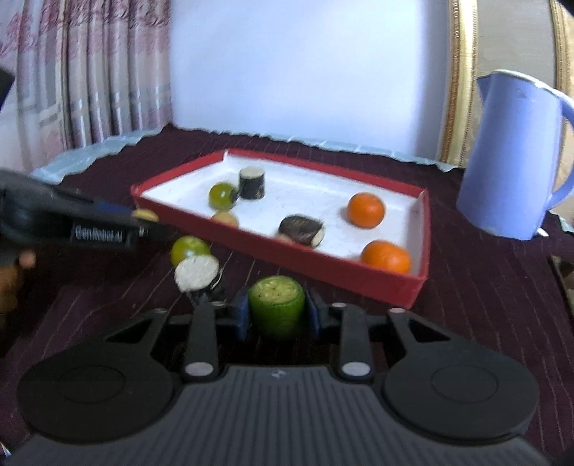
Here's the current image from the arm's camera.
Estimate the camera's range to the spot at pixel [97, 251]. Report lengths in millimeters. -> 232
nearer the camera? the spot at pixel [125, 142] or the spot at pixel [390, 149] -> spot at pixel [125, 142]
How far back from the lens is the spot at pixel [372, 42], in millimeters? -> 662
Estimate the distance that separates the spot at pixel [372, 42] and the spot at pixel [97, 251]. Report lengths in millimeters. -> 897
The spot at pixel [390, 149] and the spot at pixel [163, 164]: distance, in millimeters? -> 697
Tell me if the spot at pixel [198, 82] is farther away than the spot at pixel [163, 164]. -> Yes.
